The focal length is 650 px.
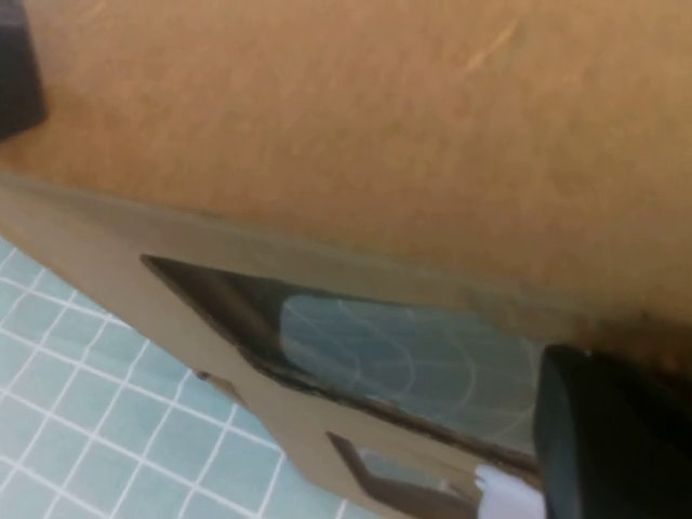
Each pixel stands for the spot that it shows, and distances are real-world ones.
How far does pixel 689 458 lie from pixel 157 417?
416mm

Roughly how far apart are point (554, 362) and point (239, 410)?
34.6cm

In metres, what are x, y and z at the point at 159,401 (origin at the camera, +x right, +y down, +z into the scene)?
(-0.123, 0.093, 0.454)

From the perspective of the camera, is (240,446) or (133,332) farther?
(133,332)

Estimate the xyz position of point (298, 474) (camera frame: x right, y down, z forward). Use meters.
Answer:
(-0.023, 0.123, 0.389)

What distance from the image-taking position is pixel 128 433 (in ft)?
1.473

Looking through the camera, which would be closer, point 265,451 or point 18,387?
point 265,451

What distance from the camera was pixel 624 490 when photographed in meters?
0.062

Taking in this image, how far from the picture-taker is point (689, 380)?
0.093m

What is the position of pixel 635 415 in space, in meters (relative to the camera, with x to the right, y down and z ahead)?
(0.038, 0.019, 0.083)

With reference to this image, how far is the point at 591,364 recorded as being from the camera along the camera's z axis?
0.330 ft

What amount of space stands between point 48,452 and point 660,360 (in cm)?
46.1

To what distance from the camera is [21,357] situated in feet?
1.726

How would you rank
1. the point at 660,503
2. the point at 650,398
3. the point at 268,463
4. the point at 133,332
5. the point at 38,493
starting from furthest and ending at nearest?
the point at 133,332
the point at 38,493
the point at 268,463
the point at 650,398
the point at 660,503

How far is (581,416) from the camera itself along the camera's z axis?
8.3cm

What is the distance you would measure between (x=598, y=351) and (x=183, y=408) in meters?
0.378

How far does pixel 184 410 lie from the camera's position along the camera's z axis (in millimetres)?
443

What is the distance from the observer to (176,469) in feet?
1.380

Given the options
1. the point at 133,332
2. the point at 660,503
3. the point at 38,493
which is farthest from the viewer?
the point at 133,332

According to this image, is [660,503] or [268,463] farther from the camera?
[268,463]

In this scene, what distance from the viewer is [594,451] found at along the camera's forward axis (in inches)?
2.86

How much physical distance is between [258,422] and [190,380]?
0.218 feet
